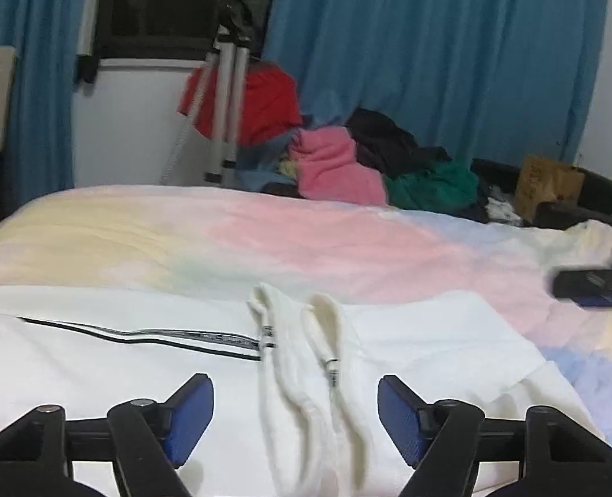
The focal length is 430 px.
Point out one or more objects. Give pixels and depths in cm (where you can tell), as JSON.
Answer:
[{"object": "silver stand", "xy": [227, 87]}, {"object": "pastel bedspread", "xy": [281, 236], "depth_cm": 64.1}]

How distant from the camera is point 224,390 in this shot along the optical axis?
30.7cm

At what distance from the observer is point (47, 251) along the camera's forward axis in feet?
1.520

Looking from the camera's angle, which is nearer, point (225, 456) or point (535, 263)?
point (225, 456)

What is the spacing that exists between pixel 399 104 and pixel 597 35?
3.991 feet

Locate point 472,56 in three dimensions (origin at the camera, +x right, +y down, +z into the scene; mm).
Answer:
(760, -886, 1720)

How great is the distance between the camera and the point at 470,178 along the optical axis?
1.428 metres

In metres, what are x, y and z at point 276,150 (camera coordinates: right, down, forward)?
(-0.112, -0.373, 1.605)

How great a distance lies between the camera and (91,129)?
1653mm

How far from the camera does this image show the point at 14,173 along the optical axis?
150.4cm

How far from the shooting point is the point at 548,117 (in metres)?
1.854

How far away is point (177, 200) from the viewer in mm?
649

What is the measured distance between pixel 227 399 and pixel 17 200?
1.764 meters

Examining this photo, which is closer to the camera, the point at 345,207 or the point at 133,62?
the point at 345,207

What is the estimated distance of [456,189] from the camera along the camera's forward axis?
55.34 inches

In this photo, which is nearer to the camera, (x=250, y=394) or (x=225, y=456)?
(x=225, y=456)

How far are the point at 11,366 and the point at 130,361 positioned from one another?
0.319 feet

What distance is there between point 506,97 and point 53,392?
2080 mm
